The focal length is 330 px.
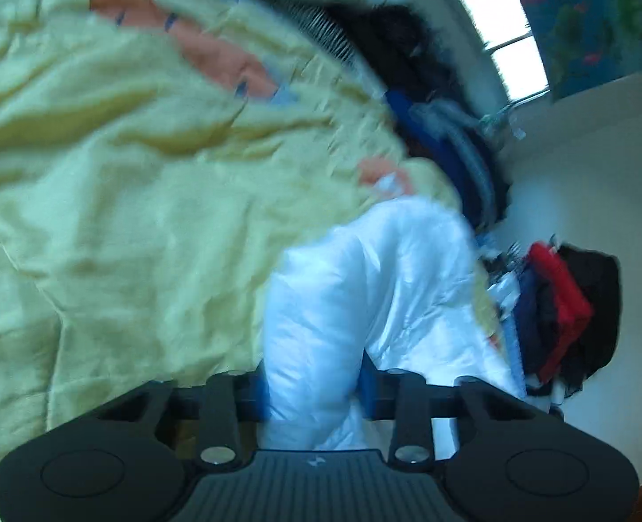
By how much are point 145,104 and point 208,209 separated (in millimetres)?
70

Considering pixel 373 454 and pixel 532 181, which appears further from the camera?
pixel 532 181

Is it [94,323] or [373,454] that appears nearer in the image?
[373,454]

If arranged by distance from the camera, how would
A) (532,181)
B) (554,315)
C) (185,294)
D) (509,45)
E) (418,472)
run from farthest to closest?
(532,181)
(509,45)
(554,315)
(185,294)
(418,472)

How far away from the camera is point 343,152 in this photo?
1.035 feet

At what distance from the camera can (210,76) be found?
0.665ft

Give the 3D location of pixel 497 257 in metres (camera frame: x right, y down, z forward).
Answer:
(0.441, -0.012, 0.751)

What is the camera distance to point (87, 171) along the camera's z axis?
4.34 inches

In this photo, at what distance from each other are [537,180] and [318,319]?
2790 mm

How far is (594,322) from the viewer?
1.230 m

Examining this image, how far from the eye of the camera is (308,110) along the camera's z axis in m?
0.303

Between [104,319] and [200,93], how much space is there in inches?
6.06

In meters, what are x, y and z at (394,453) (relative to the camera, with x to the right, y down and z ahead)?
(0.015, 0.039, 0.059)

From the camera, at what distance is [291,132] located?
258 mm

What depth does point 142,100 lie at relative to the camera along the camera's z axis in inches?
5.68

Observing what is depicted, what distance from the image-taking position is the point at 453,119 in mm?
527

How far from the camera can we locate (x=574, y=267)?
1.402 m

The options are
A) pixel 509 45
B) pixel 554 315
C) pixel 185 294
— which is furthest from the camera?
pixel 509 45

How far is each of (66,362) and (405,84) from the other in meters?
0.697

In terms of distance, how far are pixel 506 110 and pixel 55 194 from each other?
2.157 m

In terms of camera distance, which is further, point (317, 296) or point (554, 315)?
point (554, 315)

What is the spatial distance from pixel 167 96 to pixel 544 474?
22.2 centimetres

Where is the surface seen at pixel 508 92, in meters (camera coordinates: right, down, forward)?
(1.284, -1.175, 1.801)
